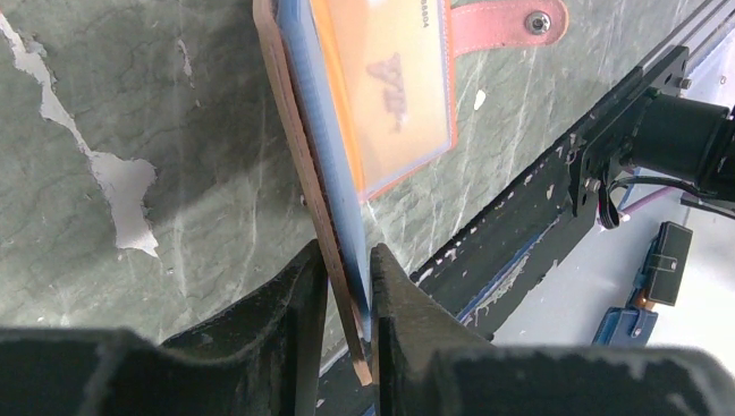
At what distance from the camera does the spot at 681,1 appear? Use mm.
414

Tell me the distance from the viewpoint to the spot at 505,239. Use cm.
33.4

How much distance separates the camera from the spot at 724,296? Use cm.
90.2

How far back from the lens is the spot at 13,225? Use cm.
12.7

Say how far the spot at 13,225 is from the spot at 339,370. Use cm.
16.9

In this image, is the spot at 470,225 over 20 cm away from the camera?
yep

